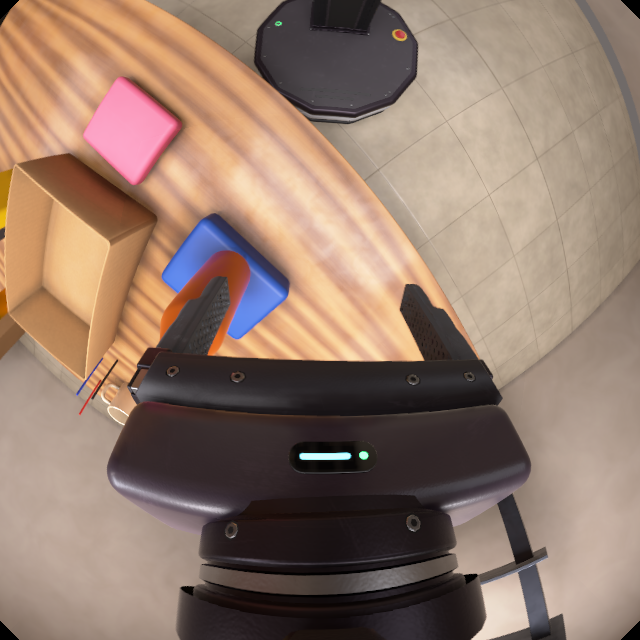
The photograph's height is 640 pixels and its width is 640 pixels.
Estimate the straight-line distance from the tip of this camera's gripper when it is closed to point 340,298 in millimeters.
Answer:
283

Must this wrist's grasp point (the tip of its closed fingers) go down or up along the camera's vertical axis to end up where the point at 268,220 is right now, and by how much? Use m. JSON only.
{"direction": "up", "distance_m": 0.129}

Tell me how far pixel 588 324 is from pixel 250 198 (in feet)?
8.354

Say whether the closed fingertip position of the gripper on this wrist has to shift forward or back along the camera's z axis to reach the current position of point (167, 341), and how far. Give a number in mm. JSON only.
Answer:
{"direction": "back", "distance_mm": 64}

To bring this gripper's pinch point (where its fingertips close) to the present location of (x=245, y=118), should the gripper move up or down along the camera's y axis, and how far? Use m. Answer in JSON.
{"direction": "up", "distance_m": 0.258}

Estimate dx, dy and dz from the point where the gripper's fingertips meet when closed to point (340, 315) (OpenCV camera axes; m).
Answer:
(0.038, 0.009, 0.299)

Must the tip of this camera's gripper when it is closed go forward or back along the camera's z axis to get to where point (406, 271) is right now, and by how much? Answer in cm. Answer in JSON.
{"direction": "forward", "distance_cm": 25.4}

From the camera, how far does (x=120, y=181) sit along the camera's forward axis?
0.303 m

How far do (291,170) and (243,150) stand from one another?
75 millimetres

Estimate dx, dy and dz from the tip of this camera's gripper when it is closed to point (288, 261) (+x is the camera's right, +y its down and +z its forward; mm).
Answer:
(-47, -74, 240)

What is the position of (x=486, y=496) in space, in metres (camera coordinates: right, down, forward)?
(0.040, 0.042, 0.044)

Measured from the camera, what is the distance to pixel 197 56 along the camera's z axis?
8.28 inches

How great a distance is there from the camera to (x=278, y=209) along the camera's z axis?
357mm

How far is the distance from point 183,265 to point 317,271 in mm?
206

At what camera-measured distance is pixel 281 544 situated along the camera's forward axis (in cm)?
3.1

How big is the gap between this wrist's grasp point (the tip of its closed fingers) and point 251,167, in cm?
26.8

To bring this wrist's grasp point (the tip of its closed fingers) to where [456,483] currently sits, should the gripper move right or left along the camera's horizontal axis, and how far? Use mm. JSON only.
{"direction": "right", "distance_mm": 32}

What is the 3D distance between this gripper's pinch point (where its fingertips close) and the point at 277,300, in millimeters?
224

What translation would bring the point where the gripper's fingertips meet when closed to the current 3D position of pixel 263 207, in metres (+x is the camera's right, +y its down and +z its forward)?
(-0.080, -0.146, 0.191)

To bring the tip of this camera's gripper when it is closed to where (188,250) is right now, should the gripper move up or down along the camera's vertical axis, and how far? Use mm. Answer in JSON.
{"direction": "up", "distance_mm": 80}
